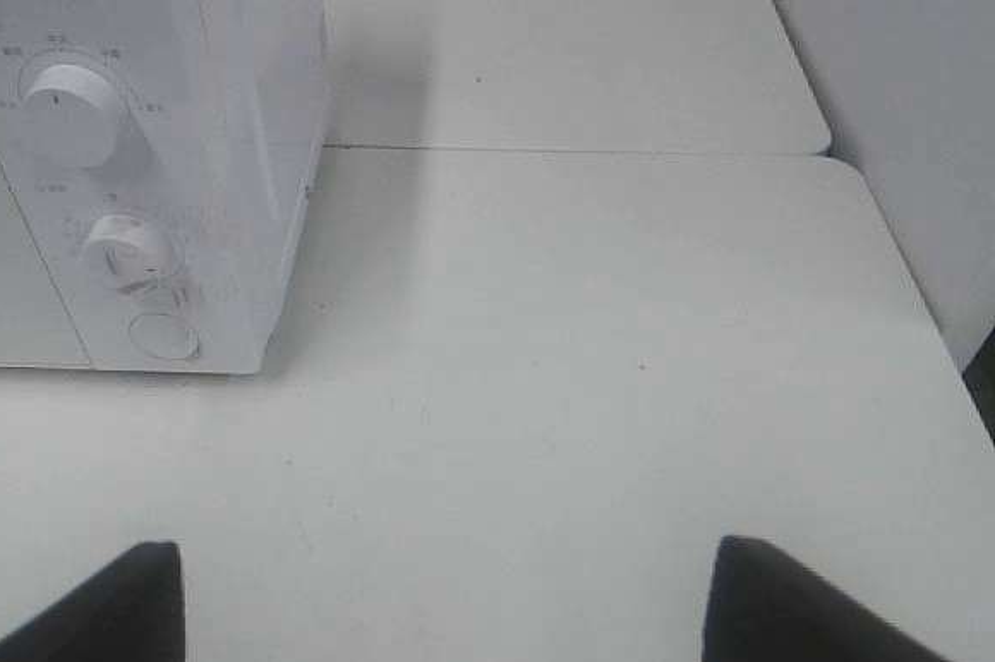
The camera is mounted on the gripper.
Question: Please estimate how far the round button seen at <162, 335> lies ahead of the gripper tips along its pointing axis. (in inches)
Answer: 13.0 in.

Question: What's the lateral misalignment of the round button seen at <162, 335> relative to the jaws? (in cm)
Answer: 14.2 cm left.

